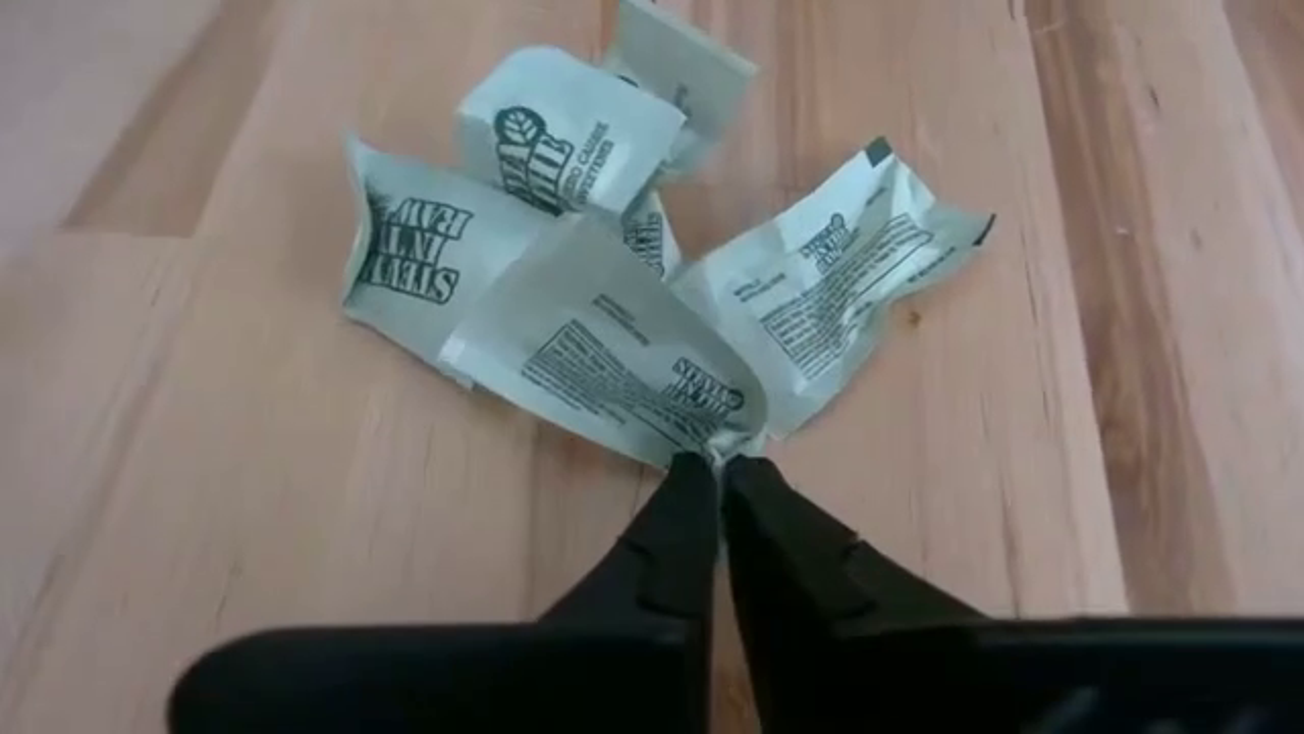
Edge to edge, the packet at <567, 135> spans 3.6 cm.
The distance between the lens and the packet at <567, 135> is 11.7 cm.
